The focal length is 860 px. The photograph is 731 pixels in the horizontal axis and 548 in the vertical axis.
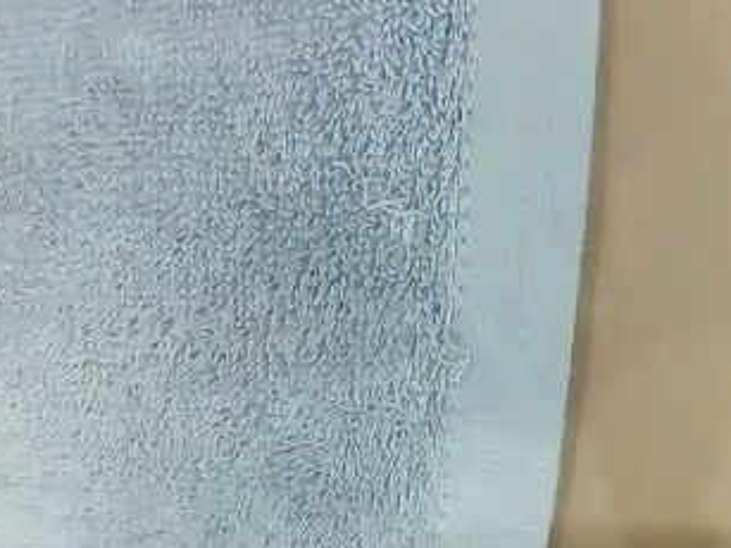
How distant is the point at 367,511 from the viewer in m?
0.14

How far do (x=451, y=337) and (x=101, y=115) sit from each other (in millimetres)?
62

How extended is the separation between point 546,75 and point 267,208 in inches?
1.74

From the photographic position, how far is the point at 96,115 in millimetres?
124

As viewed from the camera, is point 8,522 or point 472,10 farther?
point 8,522

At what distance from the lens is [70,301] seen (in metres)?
0.13

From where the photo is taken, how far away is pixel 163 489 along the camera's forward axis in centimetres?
13.6

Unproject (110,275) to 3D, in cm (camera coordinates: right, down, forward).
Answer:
(-3.9, 0.0, 12.9)

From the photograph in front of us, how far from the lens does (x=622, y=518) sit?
13.3cm

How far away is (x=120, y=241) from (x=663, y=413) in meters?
0.09

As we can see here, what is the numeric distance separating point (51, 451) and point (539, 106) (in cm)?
9.5

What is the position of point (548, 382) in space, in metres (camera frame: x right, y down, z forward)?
(0.028, 0.016, 0.128)

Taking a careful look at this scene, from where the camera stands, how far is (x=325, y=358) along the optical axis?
13.0cm

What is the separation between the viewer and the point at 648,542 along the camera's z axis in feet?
0.44

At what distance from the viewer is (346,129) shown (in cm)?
12.3
